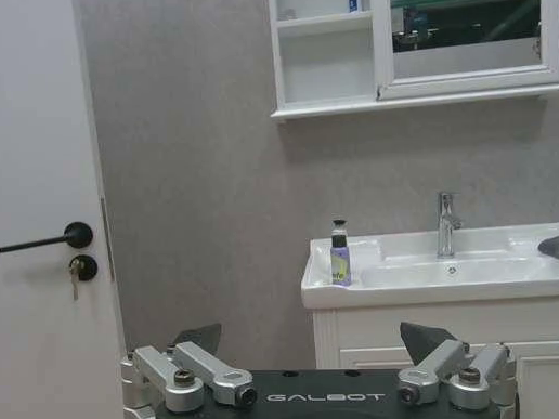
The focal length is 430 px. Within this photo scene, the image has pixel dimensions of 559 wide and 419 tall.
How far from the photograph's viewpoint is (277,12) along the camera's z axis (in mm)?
1228

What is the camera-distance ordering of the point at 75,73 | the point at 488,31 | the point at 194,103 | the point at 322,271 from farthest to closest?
1. the point at 194,103
2. the point at 488,31
3. the point at 322,271
4. the point at 75,73

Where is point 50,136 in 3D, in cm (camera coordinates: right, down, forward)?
(-43.8, -13.8, 83.3)

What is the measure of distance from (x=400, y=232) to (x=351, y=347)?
1.652 ft

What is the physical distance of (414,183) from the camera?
1.271 m

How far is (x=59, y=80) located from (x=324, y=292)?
0.661 m

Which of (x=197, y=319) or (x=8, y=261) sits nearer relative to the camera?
(x=8, y=261)

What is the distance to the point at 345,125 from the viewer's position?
128.0cm

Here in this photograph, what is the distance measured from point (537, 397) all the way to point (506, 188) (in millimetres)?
610

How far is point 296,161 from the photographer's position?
1.307 m

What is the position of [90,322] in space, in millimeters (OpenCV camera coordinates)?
(-382, 228, 857)

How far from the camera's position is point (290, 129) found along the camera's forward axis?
1300mm

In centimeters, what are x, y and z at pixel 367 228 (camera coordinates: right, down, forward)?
(27.0, 6.0, 130.0)

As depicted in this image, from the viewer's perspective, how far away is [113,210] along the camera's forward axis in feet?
4.504

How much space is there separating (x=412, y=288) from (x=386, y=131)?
56.8 centimetres

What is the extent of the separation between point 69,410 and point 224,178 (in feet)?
2.448

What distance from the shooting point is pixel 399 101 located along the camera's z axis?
115.1 cm

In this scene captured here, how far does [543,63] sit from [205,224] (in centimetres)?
104.7

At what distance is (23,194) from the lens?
844 mm

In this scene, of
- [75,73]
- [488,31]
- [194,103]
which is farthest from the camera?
[194,103]

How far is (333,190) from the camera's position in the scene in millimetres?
1302

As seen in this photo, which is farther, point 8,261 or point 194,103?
point 194,103

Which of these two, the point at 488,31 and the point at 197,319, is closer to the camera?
the point at 488,31
